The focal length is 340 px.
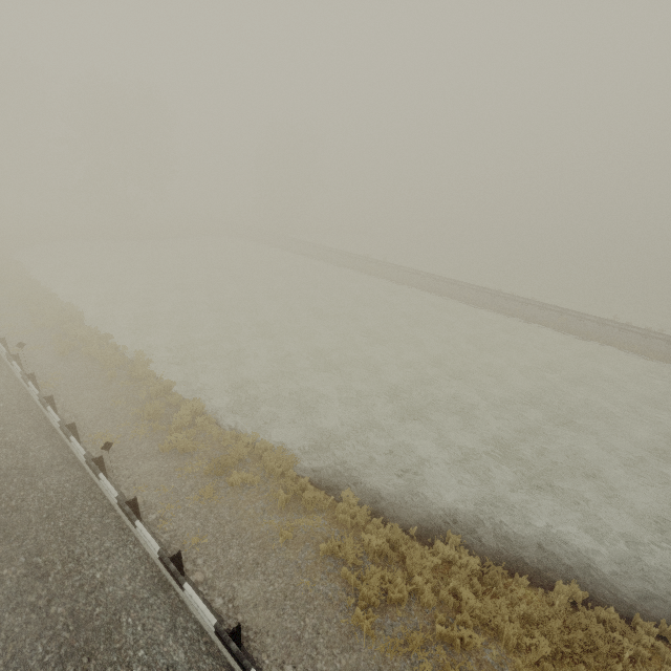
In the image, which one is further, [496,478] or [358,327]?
[358,327]

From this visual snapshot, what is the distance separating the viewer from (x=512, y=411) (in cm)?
1617

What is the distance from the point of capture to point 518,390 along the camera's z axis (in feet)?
59.4

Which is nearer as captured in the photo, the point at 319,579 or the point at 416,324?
the point at 319,579

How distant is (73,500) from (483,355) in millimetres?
21293

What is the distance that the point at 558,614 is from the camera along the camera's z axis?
311 inches

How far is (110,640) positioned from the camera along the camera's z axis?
6344mm

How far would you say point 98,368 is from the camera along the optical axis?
48.4 ft

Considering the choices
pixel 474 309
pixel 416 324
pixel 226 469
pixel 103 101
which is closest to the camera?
pixel 226 469

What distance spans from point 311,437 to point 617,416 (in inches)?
606

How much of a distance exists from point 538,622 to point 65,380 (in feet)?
57.6

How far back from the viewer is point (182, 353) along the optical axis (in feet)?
58.3

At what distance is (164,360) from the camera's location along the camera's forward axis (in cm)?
1689

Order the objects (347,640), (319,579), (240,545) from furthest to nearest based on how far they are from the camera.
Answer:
(240,545) → (319,579) → (347,640)

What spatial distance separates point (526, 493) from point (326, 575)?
769cm

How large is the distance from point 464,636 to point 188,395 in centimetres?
1213

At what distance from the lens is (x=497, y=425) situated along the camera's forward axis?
15.1m

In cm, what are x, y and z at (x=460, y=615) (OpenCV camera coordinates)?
(283, 634, 758)

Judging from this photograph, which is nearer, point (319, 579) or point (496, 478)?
point (319, 579)
